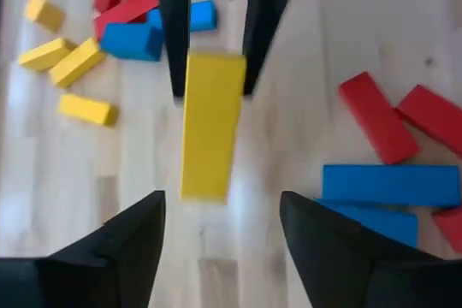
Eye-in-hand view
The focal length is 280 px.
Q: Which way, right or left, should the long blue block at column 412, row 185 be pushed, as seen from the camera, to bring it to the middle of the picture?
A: Left.
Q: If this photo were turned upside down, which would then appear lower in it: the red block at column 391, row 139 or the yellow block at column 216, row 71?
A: The yellow block.
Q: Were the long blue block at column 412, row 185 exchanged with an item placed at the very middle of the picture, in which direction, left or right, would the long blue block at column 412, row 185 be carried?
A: Left.
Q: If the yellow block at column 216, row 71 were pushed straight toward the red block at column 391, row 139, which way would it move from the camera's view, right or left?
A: Right.
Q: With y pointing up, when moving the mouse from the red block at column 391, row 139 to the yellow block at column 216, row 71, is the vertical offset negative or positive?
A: Positive.
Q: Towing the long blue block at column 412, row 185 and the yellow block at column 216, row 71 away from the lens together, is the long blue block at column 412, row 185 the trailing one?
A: No.
